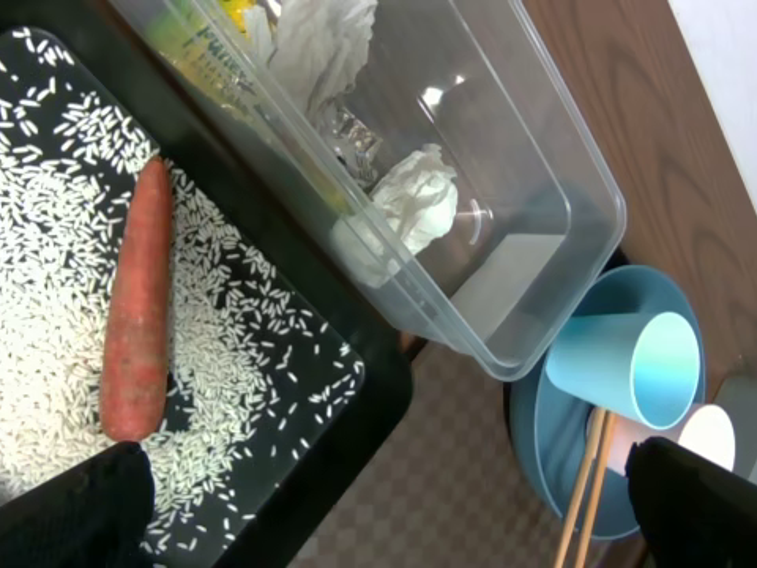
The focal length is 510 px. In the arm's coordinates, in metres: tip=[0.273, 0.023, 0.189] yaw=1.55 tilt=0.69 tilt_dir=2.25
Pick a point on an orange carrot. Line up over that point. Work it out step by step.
Orange carrot: pixel (136, 362)
Spot straight below the gripper: (181, 338)
Error right in the image ~ -0.024 m
Error up in the image ~ -0.005 m
Image right, in the arm's axes = (cos(yaw), sin(yaw)) = (cos(1.55), sin(1.55)) = (0.021, 1.000)
Image up, in the arm's axes = (-sin(yaw), cos(yaw)) = (-1.000, 0.021)
Move = error right * image right + error up * image up = -0.024 * (0.021, 1.000) + (-0.005) * (-1.000, 0.021) = (0.004, -0.024) m
New position = tip + move = (0.273, 0.023) + (0.004, -0.024) = (0.277, -0.001) m
Length of the move = sqrt(0.004**2 + (-0.024)**2) = 0.024 m
Already lined up (within 0.02 m)? 0.024 >= 0.02, so no
